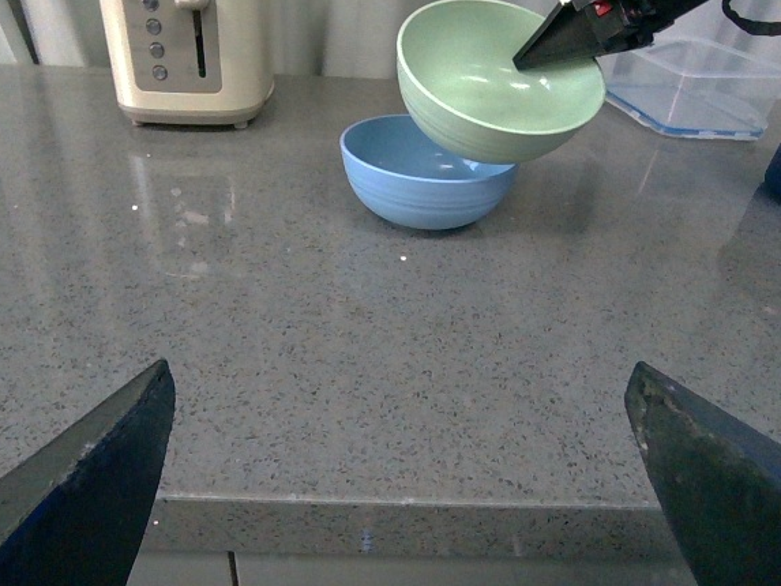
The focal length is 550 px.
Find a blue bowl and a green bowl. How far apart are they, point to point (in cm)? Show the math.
Blue bowl: pixel (421, 187), depth ≈ 35.5 cm
Green bowl: pixel (549, 108), depth ≈ 39.8 cm
Gap in the image plane ≈ 12.0 cm
Depth gap = 39.8 - 35.5 = 4.3 cm
Straight-line distance = √(gap in the image plane² + depth gap²) = √(12.0² + 4.3²) = 12.7 cm
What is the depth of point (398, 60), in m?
0.354
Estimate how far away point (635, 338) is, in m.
0.317
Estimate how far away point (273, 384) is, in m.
0.272
